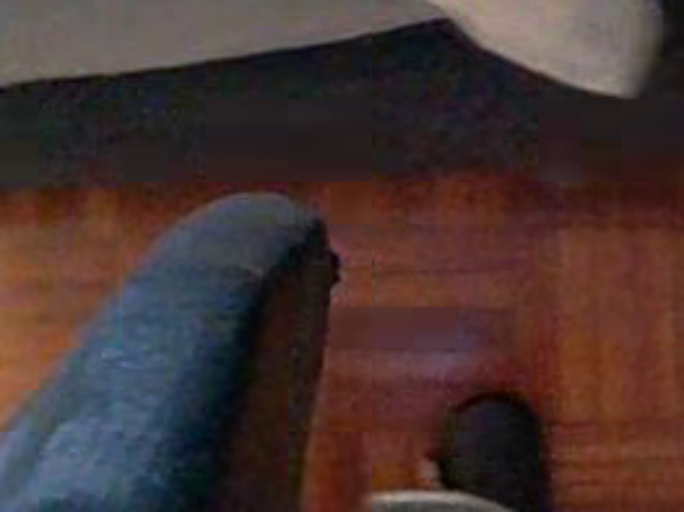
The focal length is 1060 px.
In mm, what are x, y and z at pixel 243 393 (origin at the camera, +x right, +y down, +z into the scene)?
(-6, 9, 70)

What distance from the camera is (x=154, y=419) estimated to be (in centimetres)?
6.4

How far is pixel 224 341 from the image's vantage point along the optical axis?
0.233 feet

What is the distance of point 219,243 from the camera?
8.1cm

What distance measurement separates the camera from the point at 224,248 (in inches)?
3.18

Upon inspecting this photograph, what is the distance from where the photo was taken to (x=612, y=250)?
67.3cm

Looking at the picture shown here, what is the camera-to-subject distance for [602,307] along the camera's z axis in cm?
67.6

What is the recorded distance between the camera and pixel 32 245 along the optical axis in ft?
2.451

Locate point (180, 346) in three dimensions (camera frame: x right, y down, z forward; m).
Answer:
(-0.010, 0.006, 0.069)

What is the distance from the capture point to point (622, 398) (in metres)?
0.676

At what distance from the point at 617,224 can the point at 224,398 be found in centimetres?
63.1

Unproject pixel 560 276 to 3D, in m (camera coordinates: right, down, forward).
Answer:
(0.142, 0.014, 0.682)

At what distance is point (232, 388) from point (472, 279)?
24.95 inches

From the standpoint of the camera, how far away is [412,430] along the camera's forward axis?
712 millimetres
